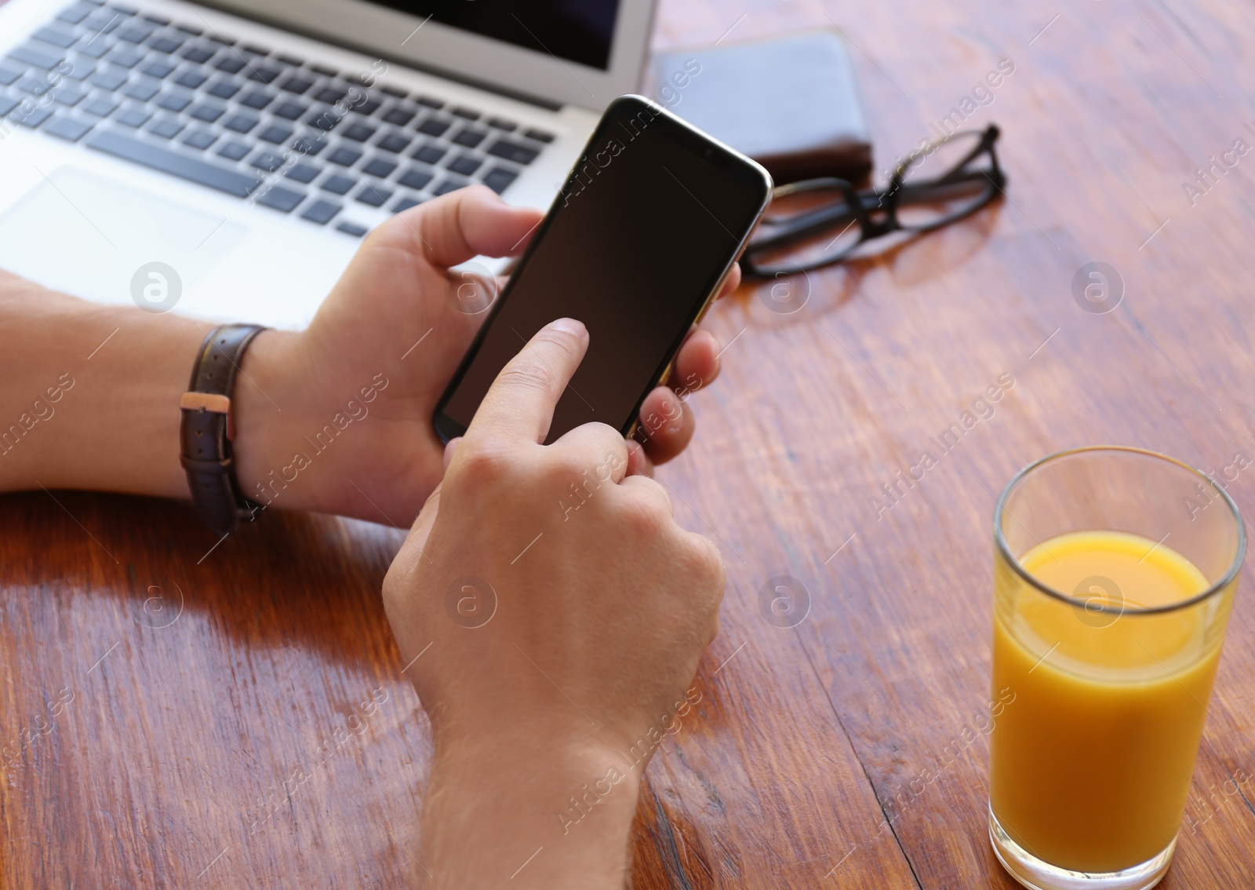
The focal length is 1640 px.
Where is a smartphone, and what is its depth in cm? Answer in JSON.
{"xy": [620, 264], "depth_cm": 59.6}
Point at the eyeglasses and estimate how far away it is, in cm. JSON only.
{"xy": [876, 209], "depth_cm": 72.5}
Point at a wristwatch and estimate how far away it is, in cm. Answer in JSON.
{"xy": [215, 429], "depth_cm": 60.8}
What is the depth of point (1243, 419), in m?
0.623
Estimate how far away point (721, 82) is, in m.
0.780
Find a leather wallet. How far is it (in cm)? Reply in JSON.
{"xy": [775, 103], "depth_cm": 76.3}
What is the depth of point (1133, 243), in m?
0.703
